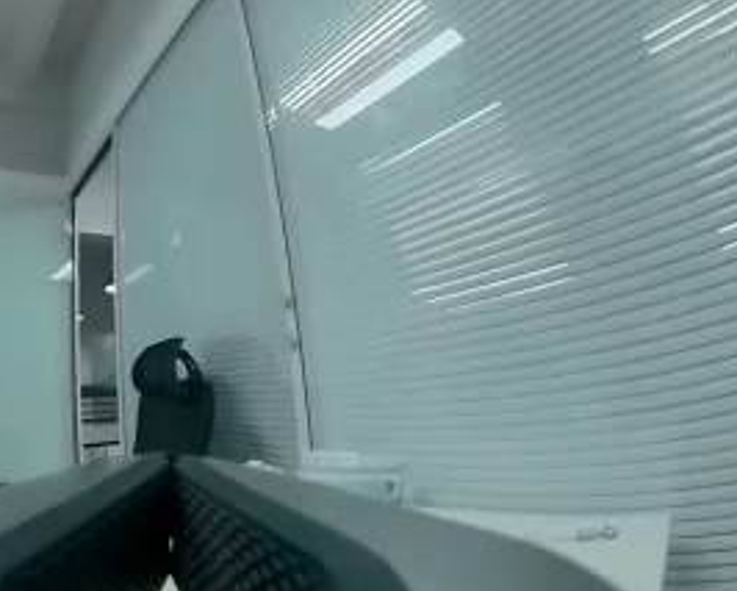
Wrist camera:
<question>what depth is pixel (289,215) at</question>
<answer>39.9 inches</answer>
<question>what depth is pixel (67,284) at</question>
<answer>84.2 inches</answer>
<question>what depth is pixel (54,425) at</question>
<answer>76.5 inches</answer>
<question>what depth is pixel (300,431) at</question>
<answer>37.4 inches</answer>
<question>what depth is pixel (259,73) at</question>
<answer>42.4 inches</answer>
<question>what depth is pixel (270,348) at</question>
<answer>41.1 inches</answer>
